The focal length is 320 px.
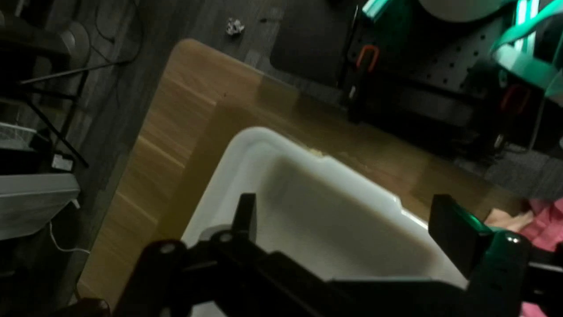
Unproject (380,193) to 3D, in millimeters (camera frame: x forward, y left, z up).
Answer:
(283, -87, -31)

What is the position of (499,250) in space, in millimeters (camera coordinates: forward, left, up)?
(105, -71, -30)

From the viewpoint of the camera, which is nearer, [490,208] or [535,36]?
[535,36]

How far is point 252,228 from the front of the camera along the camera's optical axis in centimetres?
13.5

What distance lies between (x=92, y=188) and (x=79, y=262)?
441 millimetres

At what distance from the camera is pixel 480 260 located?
9.4cm

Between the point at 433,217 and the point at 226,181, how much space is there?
0.773ft

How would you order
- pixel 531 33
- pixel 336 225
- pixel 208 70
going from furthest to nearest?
1. pixel 208 70
2. pixel 531 33
3. pixel 336 225

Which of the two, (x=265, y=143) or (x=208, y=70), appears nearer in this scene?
(x=265, y=143)

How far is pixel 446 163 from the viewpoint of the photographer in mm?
599

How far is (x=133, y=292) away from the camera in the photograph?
0.088 m

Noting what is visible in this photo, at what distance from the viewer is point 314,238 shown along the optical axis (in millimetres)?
387

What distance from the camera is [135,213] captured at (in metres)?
0.838

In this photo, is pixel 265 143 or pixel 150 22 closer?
pixel 265 143

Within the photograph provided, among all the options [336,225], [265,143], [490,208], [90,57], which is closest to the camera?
[265,143]

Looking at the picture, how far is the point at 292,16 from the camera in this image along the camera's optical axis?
63.7 cm

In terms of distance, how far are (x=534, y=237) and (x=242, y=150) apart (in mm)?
525

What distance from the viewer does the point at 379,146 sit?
641 millimetres

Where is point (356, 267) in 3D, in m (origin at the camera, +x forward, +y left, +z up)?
(0.372, -0.086, -0.125)

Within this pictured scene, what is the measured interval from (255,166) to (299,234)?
0.330 ft

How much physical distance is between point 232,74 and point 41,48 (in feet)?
5.262

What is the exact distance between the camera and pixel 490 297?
78mm

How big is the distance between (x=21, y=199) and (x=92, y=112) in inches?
22.20
